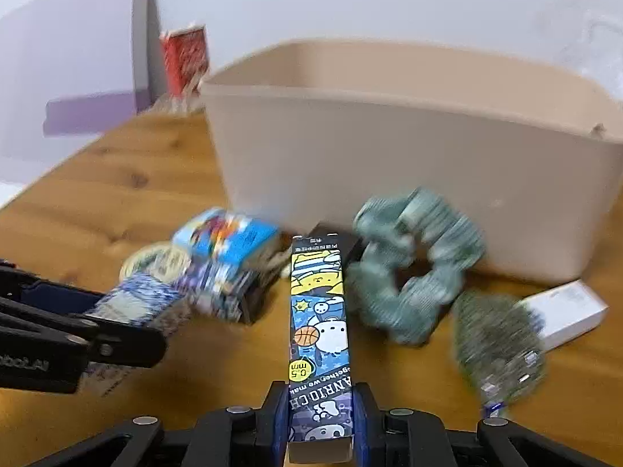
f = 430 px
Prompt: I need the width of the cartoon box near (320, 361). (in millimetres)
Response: 20 millimetres

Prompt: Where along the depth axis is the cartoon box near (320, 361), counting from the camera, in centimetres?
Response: 14 centimetres

